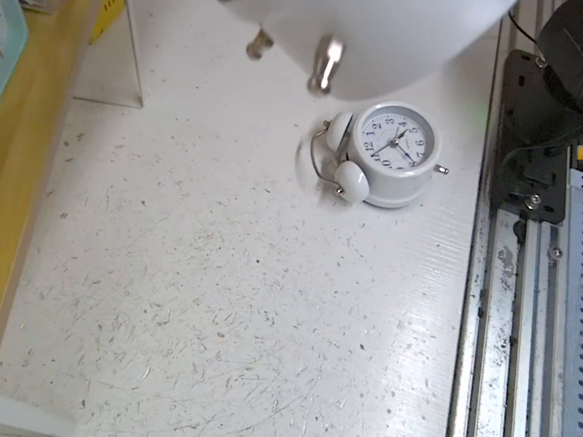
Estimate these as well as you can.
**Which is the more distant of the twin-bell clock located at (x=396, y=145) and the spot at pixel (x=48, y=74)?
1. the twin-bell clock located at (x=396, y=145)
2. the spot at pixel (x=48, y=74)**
1

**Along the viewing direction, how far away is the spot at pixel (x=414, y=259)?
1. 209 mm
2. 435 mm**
2

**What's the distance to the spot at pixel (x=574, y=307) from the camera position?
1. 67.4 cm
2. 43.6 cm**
2

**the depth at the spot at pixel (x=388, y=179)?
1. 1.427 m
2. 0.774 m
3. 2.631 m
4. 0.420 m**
4

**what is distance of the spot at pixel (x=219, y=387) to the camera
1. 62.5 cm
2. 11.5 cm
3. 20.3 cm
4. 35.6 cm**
4

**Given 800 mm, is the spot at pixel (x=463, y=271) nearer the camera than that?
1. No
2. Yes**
2

